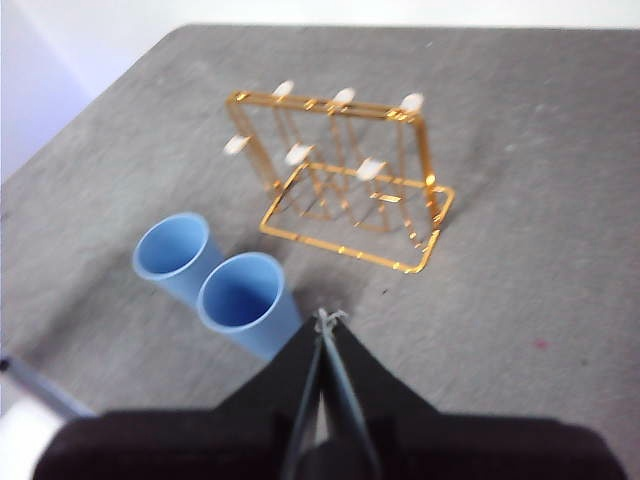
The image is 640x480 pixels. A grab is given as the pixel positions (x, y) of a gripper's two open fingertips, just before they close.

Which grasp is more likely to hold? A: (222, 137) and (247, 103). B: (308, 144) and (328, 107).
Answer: B

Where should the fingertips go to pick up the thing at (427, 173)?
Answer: [[316, 135], [326, 116]]

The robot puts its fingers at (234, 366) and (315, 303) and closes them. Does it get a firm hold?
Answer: No

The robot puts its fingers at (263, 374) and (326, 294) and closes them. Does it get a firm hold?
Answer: No

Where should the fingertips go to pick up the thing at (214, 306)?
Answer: [[212, 334], [287, 272]]

